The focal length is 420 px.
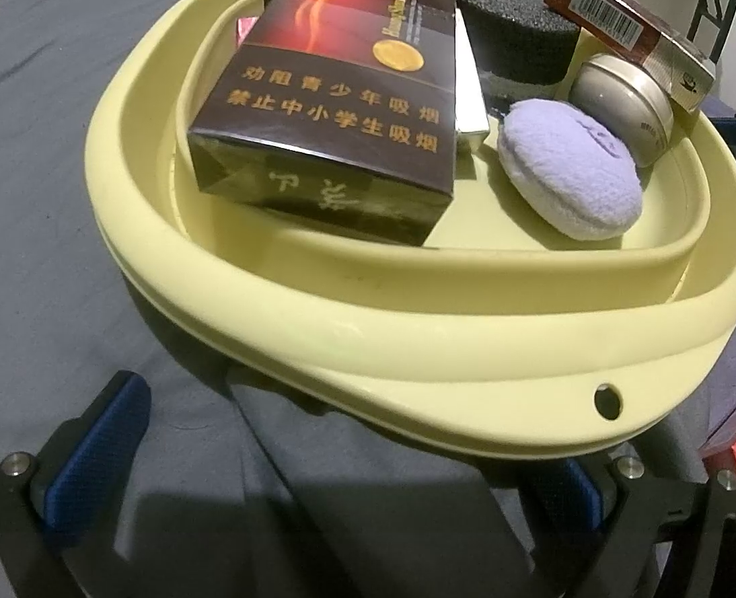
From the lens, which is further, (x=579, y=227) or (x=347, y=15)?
(x=579, y=227)

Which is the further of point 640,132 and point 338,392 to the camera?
point 640,132

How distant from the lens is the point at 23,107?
14.6 cm

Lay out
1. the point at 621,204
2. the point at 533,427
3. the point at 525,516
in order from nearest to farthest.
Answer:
the point at 533,427
the point at 525,516
the point at 621,204

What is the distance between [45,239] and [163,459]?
3.59 inches

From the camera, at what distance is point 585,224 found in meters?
0.125

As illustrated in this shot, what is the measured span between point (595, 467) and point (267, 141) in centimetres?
9.3

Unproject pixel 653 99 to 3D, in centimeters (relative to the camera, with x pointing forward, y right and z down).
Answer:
(13.1, 12.9, -8.1)

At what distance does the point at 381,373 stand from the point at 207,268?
0.035 m

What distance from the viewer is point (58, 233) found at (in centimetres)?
11.3

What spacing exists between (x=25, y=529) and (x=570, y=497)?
0.104 m

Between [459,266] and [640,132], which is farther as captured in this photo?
[640,132]

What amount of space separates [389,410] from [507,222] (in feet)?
0.318

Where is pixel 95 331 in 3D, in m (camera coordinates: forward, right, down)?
(0.100, -0.078, 0.012)

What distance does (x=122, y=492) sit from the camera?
0.080 m

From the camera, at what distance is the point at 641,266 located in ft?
0.278

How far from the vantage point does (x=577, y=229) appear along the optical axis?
0.420ft

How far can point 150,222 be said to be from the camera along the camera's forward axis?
0.071m

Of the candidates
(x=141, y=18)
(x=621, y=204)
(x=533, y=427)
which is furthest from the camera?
(x=141, y=18)

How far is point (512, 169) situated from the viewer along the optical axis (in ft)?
0.439

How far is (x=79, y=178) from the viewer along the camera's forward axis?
0.127 meters

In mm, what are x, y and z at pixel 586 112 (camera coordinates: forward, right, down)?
(150, 100, -79)

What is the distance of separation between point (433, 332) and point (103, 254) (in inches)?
4.25
